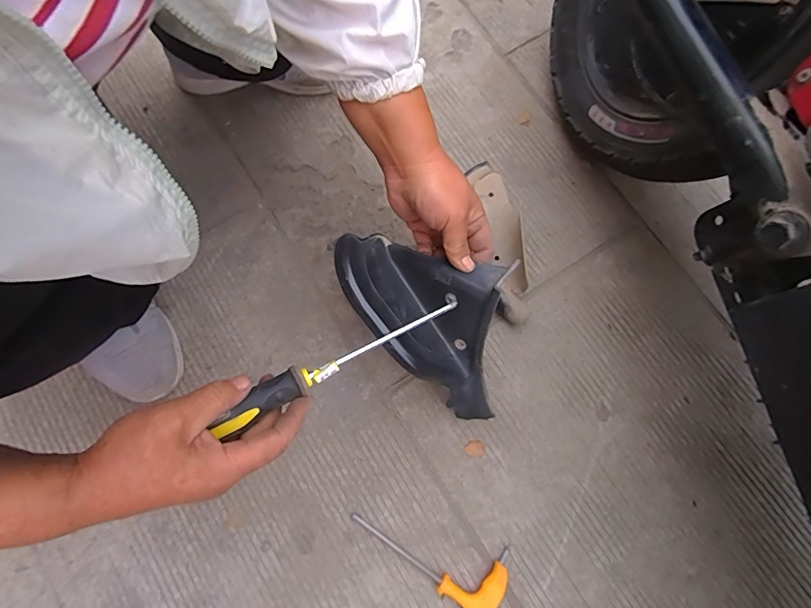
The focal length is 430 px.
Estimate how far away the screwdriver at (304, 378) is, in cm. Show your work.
Opposite edges: (219, 440), (454, 301)
Actual span across the line of sight ≈ 23.2 cm
Apparent span = √((454 − 219)² + (440 − 301)²) = 273 px
Depth = focal length × actual span / apparent span = 430 × 23.2 / 273 = 36.5 cm
